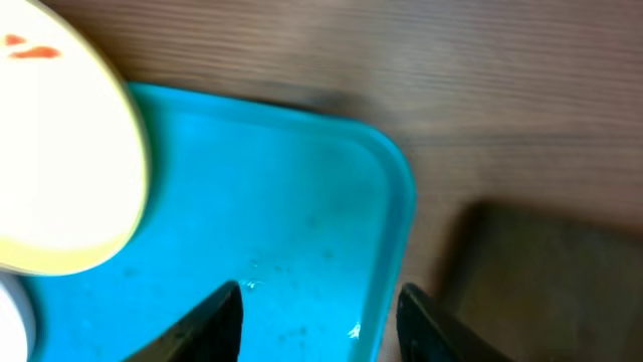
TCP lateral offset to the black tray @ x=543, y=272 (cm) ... 15 to the right
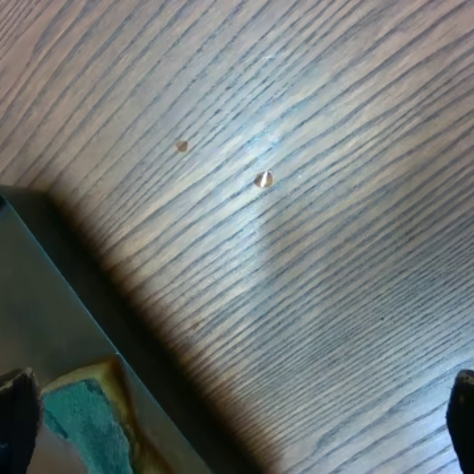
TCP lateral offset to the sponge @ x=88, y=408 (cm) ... 9 to the left
